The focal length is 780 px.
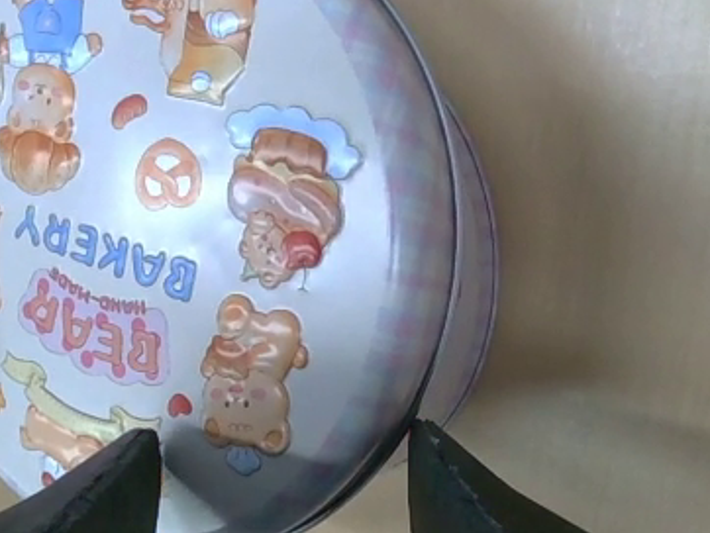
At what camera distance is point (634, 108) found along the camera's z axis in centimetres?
16.4

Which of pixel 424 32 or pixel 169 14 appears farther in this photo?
pixel 424 32

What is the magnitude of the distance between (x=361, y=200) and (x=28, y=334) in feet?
0.280

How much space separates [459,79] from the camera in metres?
0.186

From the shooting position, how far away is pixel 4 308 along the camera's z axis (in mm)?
168

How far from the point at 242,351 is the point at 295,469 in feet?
0.074

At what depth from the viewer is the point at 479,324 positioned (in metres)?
0.161

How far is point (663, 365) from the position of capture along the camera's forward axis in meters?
0.165

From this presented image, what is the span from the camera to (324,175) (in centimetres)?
12.8

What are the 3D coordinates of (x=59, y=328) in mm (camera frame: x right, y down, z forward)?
(-62, 13, 159)

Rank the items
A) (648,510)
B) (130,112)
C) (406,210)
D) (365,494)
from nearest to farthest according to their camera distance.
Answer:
1. (406,210)
2. (130,112)
3. (648,510)
4. (365,494)

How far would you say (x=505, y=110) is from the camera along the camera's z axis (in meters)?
0.181

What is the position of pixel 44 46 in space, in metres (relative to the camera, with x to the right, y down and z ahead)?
(-0.063, -0.045, 0.159)

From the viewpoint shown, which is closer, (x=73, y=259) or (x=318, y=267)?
(x=318, y=267)

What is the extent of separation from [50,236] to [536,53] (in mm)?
111

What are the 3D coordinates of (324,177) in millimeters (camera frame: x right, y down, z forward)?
(-5, -14, 128)

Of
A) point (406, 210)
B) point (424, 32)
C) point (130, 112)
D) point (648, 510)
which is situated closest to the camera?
point (406, 210)

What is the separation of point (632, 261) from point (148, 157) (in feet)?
0.332

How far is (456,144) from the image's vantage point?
14.9cm

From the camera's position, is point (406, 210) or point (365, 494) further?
point (365, 494)

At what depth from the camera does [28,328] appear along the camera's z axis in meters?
0.164

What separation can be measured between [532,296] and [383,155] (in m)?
0.071

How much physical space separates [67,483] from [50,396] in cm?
6.0
